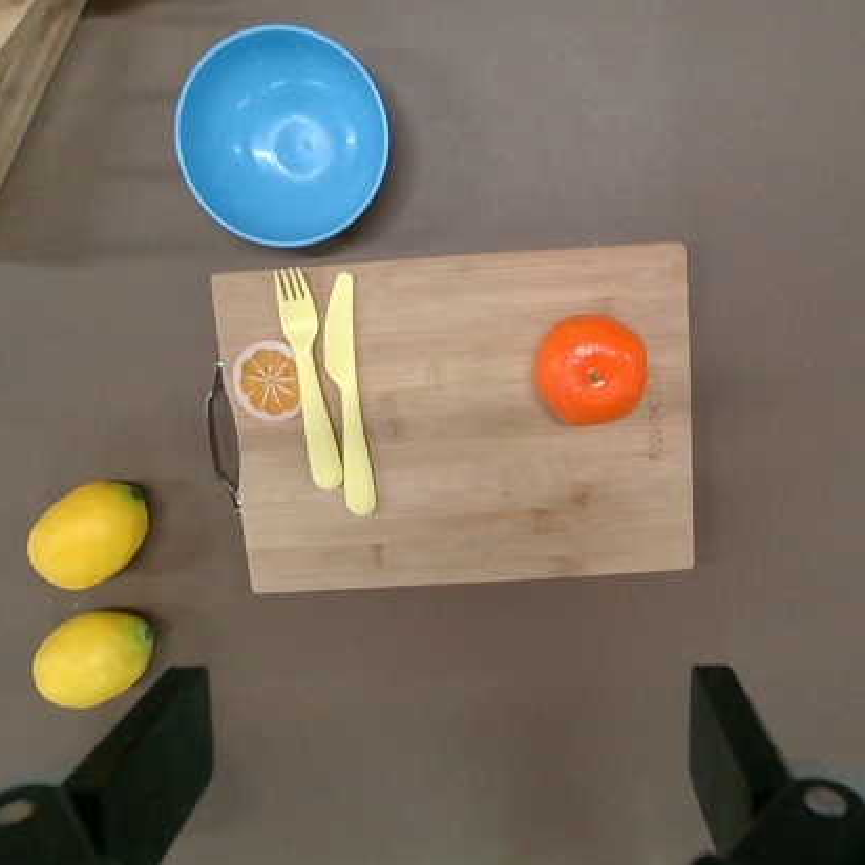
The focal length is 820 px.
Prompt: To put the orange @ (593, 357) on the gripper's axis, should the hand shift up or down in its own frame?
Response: Go up.

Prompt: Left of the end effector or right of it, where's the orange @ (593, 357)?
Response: Looks like right.

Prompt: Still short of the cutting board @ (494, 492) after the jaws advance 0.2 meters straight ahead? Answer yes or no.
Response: Yes.

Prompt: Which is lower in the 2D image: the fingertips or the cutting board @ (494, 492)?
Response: The fingertips are lower in the 2D image.

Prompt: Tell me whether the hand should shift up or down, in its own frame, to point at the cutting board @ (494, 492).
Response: It's down in the gripper's frame.

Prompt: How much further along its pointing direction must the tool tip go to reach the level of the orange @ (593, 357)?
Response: 0.360 meters along the approach axis.

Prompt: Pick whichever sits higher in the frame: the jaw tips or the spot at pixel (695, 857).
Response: The jaw tips are higher in the frame.

